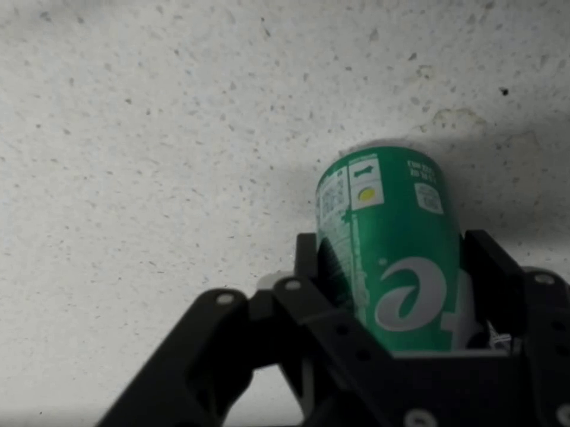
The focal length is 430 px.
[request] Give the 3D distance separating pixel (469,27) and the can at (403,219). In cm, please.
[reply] 6.8 centimetres
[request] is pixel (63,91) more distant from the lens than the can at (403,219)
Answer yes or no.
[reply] yes
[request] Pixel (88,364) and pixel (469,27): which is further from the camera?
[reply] pixel (88,364)
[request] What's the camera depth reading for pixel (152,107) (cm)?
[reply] 17.9 centimetres
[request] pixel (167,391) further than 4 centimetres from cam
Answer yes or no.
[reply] yes
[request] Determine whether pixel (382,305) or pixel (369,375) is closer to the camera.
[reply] pixel (369,375)
